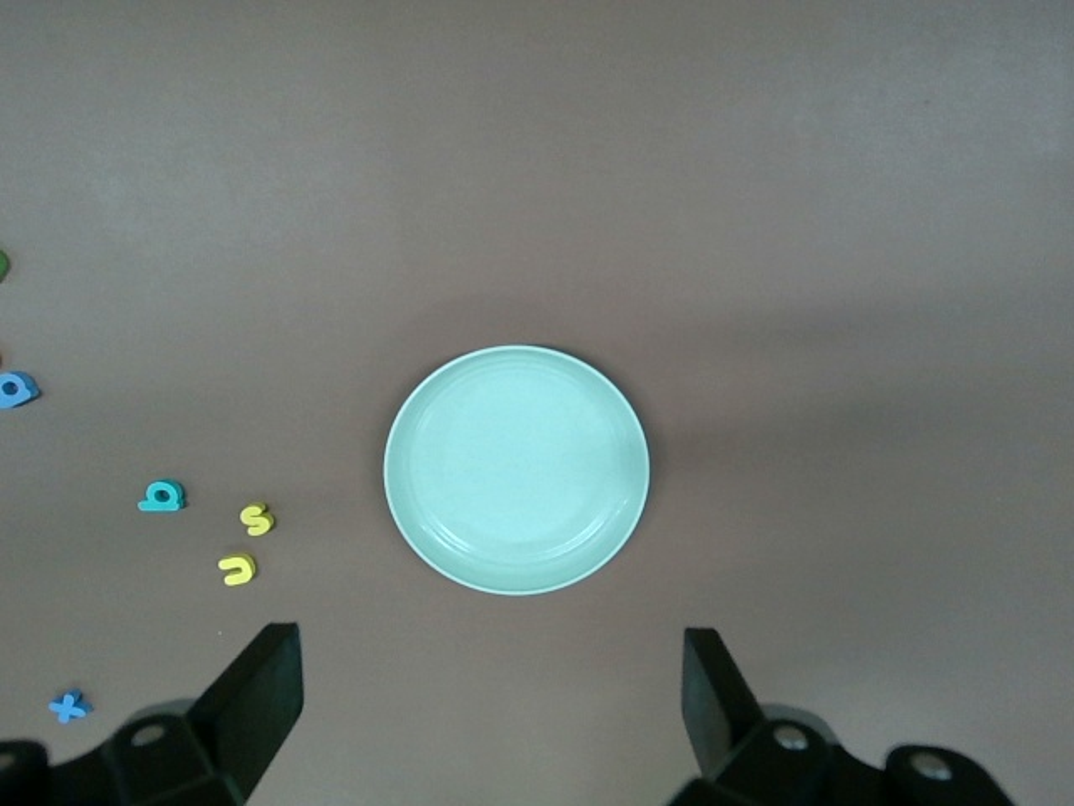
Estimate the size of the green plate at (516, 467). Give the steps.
Real span ≈ 19.9 cm
Edge pixels: (383, 471), (650, 471)
Span in pixels = 650 − 383 = 267 px
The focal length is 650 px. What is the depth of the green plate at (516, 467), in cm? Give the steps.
Depth = focal length × real span ÷ span in pixels = 650 × 19.9 ÷ 267 = 48.4 cm
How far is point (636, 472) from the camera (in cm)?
49.2
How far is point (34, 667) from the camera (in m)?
0.548
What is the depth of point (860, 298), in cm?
47.9
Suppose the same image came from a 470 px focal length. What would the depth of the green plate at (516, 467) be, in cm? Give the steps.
Depth = focal length × real span ÷ span in pixels = 470 × 19.9 ÷ 267 = 35.0 cm
